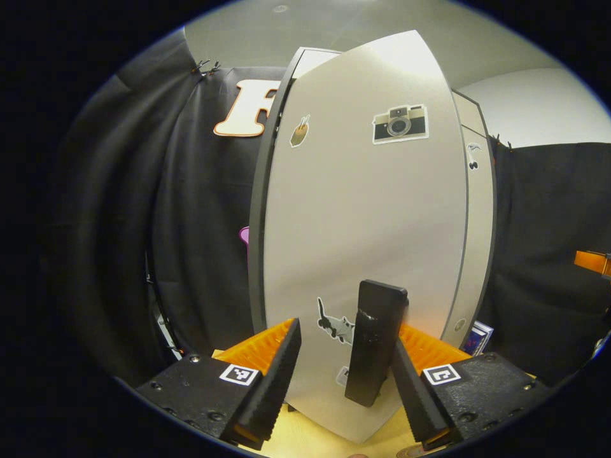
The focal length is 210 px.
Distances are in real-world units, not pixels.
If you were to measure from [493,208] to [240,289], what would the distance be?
0.765 metres

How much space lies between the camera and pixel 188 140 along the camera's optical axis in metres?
0.553

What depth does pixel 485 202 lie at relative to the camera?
0.296m

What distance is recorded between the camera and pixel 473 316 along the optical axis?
31.4 centimetres

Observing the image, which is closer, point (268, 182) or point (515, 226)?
point (268, 182)

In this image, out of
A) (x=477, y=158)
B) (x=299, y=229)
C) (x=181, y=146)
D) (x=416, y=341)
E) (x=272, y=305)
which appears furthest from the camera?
(x=181, y=146)

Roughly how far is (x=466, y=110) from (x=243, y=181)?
0.669 metres

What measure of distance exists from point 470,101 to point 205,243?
0.925m

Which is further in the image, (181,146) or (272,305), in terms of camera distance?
(181,146)

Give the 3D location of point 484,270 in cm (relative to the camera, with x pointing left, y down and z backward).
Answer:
(-37.9, 10.4, -30.4)

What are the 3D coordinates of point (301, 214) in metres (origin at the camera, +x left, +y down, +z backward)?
(0.004, -0.017, -0.201)

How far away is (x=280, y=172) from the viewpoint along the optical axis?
0.778 ft

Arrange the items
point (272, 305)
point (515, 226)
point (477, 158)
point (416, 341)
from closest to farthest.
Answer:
point (416, 341), point (272, 305), point (477, 158), point (515, 226)

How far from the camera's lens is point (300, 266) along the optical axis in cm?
19.9

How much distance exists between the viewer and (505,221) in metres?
0.666

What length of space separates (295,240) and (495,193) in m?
0.447

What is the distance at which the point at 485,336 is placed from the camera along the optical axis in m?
0.331

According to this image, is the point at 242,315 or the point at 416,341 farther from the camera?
the point at 242,315

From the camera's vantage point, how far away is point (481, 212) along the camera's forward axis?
296 mm

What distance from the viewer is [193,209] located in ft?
1.923

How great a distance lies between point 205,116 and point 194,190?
0.311 meters

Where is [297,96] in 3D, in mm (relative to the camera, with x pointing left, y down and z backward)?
(22, -217, -236)

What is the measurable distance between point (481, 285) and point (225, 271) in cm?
72.3
